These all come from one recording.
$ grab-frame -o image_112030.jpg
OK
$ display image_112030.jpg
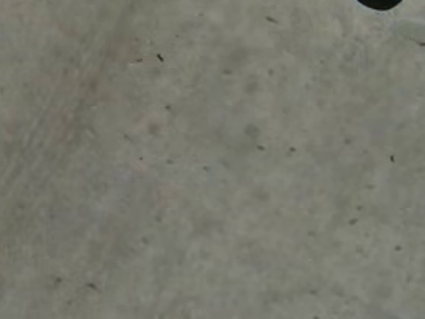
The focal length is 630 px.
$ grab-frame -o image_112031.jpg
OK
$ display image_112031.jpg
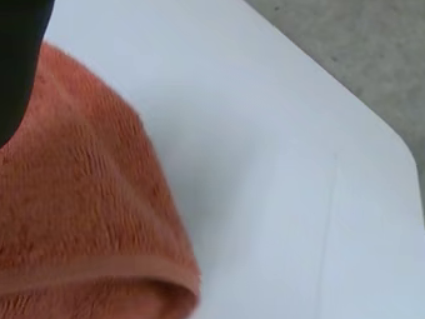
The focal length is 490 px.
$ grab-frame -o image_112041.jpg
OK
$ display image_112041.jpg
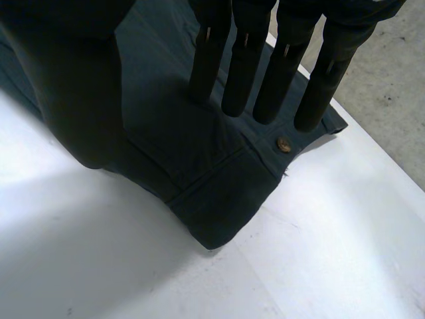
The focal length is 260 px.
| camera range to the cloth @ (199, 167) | 18.3 centimetres. |
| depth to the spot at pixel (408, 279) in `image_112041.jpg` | 27.1 centimetres. |
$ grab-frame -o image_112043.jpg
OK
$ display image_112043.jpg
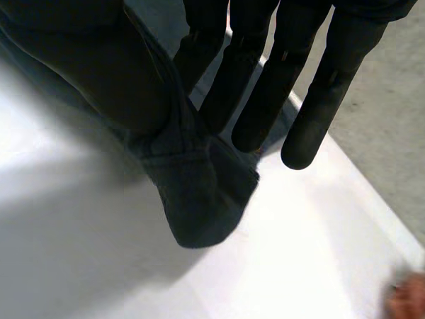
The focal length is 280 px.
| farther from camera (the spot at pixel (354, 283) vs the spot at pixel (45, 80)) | The spot at pixel (354, 283). |
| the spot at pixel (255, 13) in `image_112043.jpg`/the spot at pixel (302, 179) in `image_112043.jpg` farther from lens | The spot at pixel (302, 179) in `image_112043.jpg`. |
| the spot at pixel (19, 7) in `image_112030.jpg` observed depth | 70.3 centimetres. |
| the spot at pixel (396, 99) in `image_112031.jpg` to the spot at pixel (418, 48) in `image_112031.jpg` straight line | 7.3 centimetres. |
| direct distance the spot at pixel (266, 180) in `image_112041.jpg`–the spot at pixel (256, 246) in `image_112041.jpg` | 5.5 centimetres. |
